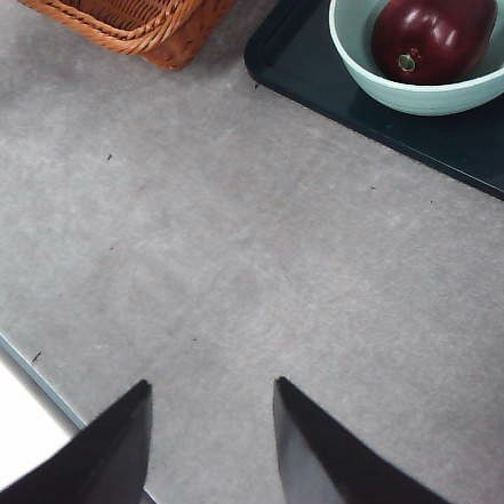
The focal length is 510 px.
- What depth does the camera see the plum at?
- 27.9cm
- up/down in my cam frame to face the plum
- up
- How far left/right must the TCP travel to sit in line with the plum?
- 11.9cm to the right
